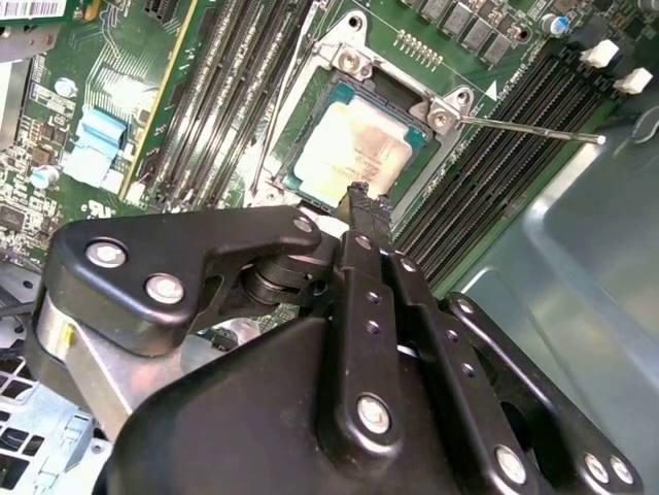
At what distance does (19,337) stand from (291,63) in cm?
23.8

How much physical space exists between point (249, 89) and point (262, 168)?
1.36 inches

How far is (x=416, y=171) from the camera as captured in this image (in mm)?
193

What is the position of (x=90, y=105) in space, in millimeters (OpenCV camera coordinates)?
(-103, -60, 175)

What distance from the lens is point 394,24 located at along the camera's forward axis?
16.1cm

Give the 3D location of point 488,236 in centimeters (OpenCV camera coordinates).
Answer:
(8.4, -0.5, 21.2)

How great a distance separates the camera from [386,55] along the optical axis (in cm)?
16.7

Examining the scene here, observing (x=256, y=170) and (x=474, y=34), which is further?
(x=256, y=170)

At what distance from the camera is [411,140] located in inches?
7.12

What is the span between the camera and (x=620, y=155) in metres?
0.176

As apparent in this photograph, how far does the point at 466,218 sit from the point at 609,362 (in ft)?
0.294

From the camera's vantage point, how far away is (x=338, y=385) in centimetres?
6.5

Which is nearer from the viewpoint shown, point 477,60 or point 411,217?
point 477,60

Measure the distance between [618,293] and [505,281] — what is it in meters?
0.056

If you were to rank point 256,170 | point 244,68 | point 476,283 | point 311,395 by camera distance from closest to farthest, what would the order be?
1. point 311,395
2. point 244,68
3. point 256,170
4. point 476,283

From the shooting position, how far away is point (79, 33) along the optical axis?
16.1 centimetres

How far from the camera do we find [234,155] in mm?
186

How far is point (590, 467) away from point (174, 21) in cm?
19.0

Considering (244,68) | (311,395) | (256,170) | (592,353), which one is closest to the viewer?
(311,395)

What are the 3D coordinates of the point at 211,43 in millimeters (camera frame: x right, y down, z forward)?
(-46, -80, 161)

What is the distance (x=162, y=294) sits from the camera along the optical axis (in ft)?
0.224

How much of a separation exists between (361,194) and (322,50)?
0.199 ft

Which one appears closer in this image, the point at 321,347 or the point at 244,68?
the point at 321,347
